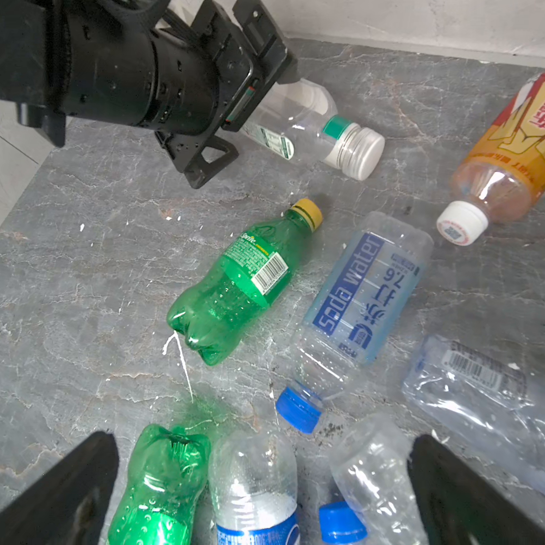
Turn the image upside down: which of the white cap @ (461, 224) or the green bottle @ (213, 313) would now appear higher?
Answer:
the green bottle
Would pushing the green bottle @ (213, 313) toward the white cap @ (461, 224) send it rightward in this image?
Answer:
yes
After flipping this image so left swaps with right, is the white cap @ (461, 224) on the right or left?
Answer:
left
